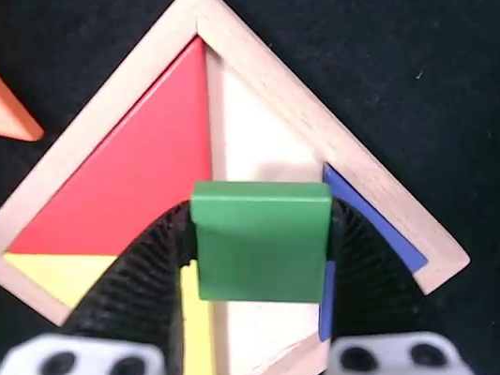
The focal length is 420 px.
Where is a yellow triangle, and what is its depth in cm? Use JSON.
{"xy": [56, 277], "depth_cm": 14.7}
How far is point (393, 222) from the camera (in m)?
0.14
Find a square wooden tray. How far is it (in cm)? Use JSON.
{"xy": [286, 89], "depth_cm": 12.8}
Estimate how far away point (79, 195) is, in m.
0.14
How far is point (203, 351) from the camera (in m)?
0.16
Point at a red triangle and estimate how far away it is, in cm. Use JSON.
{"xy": [137, 182], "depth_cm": 13.2}
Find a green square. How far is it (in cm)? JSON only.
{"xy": [259, 242], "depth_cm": 11.9}
